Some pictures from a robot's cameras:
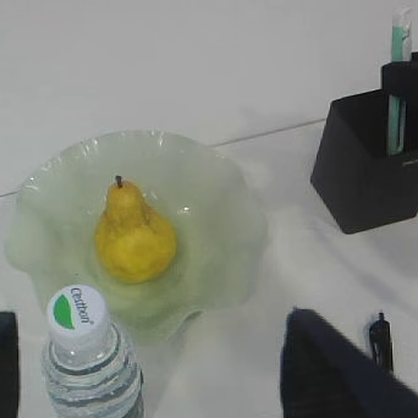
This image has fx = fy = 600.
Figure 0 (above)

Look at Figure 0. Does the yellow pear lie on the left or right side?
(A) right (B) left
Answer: (B)
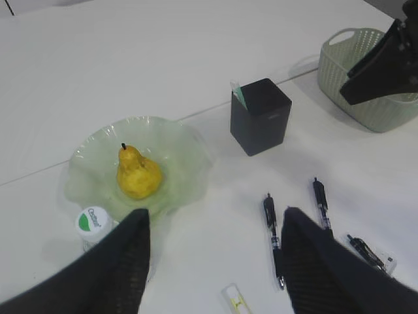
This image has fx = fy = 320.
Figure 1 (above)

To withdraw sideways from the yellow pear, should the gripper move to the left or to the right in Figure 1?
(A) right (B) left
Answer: (A)
